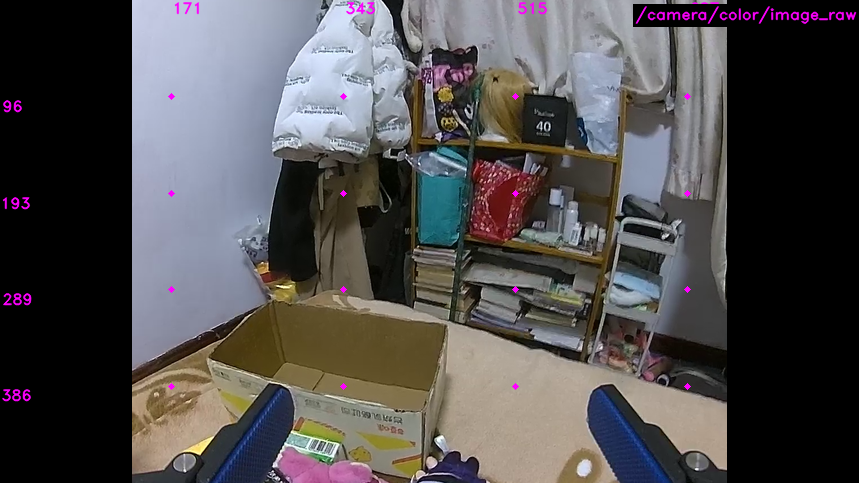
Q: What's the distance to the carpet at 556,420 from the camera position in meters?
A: About 0.383 meters.
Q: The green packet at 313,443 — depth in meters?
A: About 0.286 meters.
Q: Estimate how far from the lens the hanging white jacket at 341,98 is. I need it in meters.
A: About 0.934 meters.
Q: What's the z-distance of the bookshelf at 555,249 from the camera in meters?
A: About 1.075 meters.
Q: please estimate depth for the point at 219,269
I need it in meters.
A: About 1.202 meters.
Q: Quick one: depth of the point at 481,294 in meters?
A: About 1.261 meters.
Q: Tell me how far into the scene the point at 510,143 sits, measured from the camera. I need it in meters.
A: About 1.071 meters.
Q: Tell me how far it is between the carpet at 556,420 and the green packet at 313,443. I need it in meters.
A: About 0.298 meters.
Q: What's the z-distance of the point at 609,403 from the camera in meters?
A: About 0.083 meters.
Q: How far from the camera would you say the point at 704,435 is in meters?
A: About 0.317 meters.
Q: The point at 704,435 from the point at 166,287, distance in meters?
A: About 1.527 meters.
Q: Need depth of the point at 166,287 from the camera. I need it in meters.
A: About 1.011 meters.
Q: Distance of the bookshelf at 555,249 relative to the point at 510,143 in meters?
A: About 0.370 meters.
